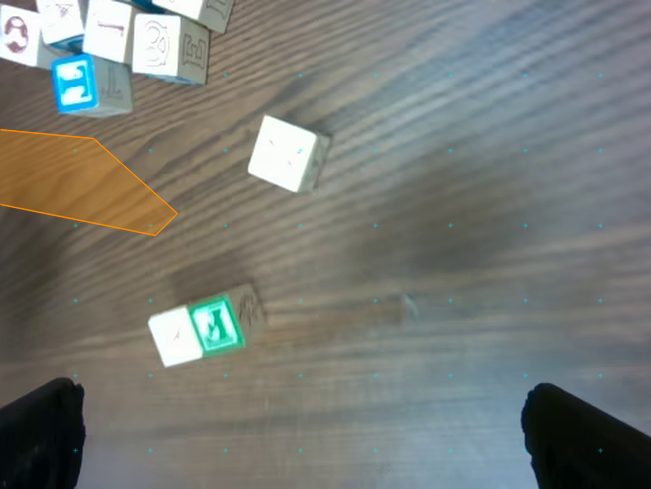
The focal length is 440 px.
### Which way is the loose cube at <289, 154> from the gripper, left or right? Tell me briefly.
Left, that's it.

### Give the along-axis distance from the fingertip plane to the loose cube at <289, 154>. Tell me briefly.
14.7 centimeters.

